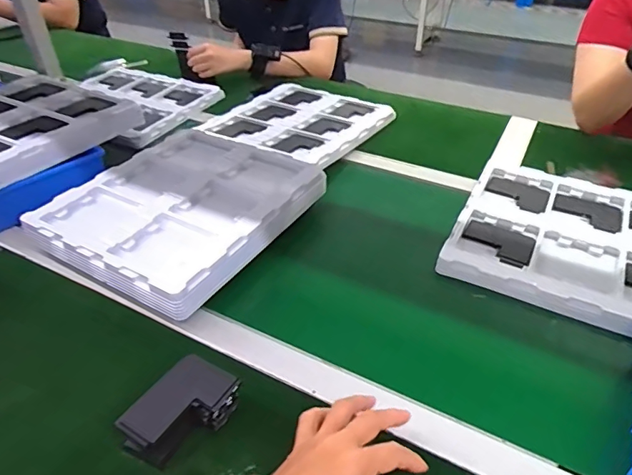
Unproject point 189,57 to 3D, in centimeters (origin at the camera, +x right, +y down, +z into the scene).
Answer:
(-26.8, -38.2, 102.9)

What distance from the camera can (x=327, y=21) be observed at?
120.3 cm

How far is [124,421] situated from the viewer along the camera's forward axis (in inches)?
16.65

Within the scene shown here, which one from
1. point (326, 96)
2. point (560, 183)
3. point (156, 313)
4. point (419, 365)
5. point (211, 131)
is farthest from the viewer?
point (326, 96)

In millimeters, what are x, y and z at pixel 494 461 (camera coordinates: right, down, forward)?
(161, 202, 436)

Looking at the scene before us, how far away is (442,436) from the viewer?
1.486ft

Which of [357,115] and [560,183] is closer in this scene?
[560,183]

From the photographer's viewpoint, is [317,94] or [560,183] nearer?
[560,183]

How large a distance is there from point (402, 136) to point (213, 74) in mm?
462

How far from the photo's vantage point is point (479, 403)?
0.62 meters

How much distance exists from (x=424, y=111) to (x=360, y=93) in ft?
0.47

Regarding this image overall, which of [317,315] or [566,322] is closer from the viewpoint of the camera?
[566,322]

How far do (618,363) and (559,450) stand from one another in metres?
0.12

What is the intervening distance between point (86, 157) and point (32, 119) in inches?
4.72

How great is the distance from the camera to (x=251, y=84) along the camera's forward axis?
3.591ft

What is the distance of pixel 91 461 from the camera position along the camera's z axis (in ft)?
1.38

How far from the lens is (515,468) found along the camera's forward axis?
0.43 metres

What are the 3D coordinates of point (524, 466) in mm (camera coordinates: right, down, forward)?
(187, 205, 436)

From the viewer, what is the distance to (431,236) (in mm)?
687

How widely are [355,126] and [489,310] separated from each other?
0.45 m

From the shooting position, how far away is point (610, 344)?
55.1 cm

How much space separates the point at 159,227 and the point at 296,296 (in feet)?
0.67

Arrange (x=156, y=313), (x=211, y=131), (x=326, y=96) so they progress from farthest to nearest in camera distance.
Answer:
(x=326, y=96), (x=211, y=131), (x=156, y=313)
